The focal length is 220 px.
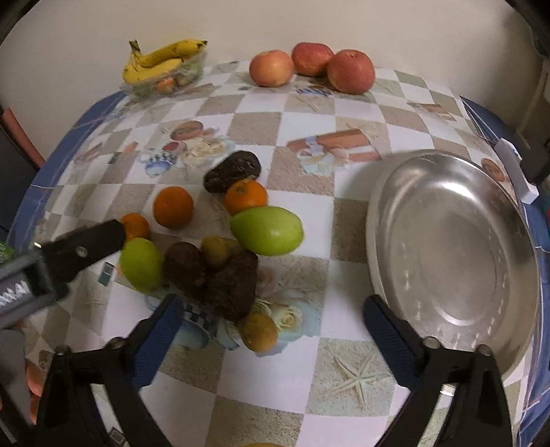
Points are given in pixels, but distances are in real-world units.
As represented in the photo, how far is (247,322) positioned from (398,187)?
0.17 m

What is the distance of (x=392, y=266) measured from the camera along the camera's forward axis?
0.532 feet

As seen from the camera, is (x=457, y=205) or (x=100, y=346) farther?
(x=457, y=205)

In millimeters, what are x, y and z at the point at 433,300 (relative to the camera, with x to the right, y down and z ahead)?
(135, 63, 144)

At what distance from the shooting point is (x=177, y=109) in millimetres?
314

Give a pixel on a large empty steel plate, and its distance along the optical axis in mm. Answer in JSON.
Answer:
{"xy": [453, 252], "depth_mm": 161}

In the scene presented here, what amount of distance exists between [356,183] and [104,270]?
27.8 centimetres

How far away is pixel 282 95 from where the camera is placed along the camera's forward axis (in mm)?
290

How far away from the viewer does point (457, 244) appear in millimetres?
164

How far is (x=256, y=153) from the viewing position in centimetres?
23.8

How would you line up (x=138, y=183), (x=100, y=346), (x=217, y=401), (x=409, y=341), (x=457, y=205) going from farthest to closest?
(x=138, y=183), (x=457, y=205), (x=100, y=346), (x=217, y=401), (x=409, y=341)

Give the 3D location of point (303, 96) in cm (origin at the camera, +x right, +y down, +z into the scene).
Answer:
(4.3, -18.8, 28.7)

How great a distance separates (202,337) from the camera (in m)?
0.15

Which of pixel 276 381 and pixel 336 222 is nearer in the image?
pixel 276 381

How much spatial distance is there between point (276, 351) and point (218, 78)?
465mm

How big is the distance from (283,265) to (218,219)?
0.07 m

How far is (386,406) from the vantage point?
107 millimetres

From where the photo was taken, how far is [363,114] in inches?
9.91
